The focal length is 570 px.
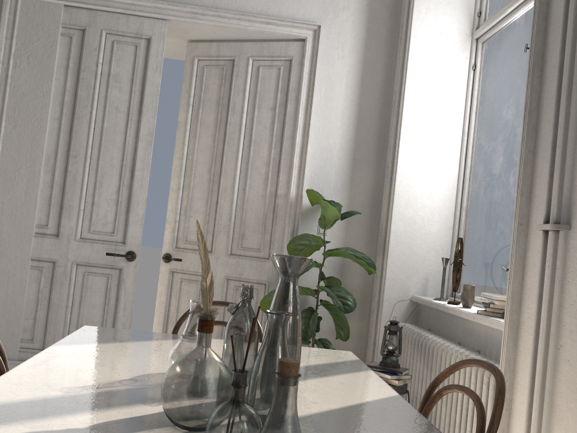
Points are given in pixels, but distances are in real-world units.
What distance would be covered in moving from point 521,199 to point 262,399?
1457 millimetres

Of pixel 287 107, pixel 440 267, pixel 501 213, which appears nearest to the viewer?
pixel 501 213

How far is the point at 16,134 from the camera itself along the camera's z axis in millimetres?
4223

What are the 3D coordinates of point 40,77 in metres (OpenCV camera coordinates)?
(-1.86, -1.04, 4.26)

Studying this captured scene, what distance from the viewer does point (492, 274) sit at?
11.8 ft

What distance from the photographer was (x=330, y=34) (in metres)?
4.51

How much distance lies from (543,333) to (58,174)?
3.53 metres

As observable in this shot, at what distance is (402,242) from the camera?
4.13 meters

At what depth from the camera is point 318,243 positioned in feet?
13.5

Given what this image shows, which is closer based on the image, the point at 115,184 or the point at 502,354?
the point at 502,354

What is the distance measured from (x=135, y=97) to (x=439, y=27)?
2.33m

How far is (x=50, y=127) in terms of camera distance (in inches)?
169

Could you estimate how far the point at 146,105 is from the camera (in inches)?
171

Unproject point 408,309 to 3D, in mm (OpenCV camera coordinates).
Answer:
(855, 668, 4113)

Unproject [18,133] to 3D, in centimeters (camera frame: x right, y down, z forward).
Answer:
(-201, -62, 422)

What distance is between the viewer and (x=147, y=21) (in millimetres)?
4385

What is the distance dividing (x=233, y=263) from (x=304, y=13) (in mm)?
2033

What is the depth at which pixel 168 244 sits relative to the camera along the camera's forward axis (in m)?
4.70

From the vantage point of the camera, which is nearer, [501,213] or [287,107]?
[501,213]

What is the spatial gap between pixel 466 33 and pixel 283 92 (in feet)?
4.66

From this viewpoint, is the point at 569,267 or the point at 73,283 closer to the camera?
the point at 569,267

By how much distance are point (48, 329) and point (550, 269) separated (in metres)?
3.54

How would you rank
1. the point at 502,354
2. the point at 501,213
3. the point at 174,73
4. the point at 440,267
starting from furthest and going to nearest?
the point at 174,73 → the point at 440,267 → the point at 501,213 → the point at 502,354
